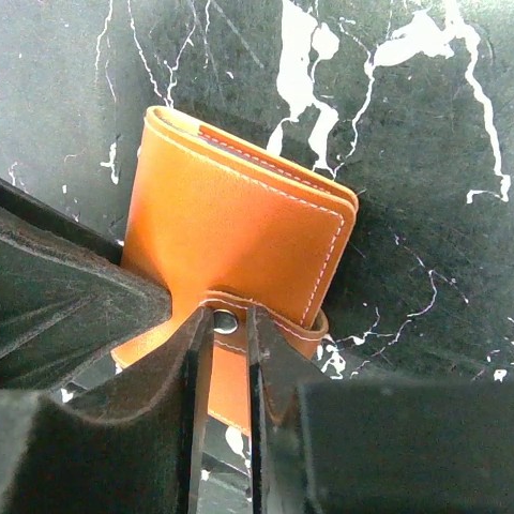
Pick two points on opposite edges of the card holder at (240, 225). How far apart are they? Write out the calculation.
Real size: about 7.8 cm
Edges: (126, 233), (327, 324)
Size in the image = sqrt((327 - 126)^2 + (324 - 233)^2) = 221 px
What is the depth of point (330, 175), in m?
0.142
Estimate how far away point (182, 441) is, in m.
0.095
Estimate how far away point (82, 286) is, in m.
0.142
